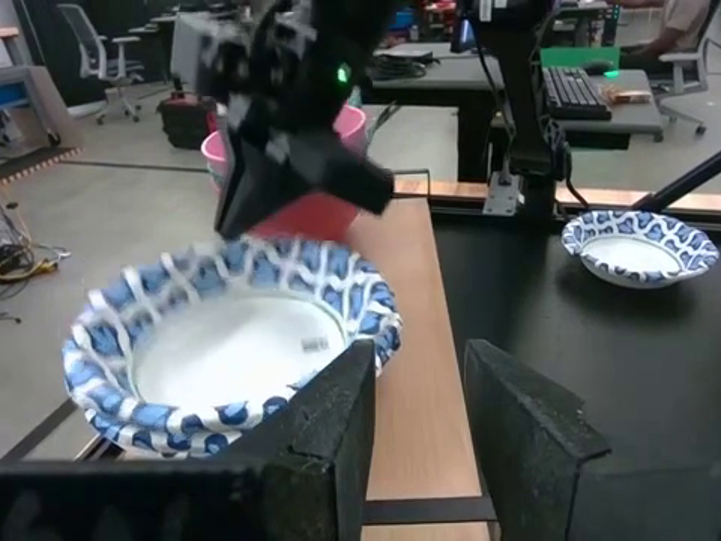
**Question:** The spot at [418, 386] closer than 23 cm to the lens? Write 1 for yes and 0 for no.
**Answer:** 0

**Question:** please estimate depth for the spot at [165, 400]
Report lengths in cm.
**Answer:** The depth is 28.0 cm.

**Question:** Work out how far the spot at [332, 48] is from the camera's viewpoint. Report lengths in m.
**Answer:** It's roughly 0.297 m from the lens.

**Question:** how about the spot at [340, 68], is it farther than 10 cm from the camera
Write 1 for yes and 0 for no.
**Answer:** 1

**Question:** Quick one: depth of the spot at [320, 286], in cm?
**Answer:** It's about 35.1 cm away.

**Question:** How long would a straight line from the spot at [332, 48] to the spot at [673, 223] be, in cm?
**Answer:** About 60.0 cm, straight-line.

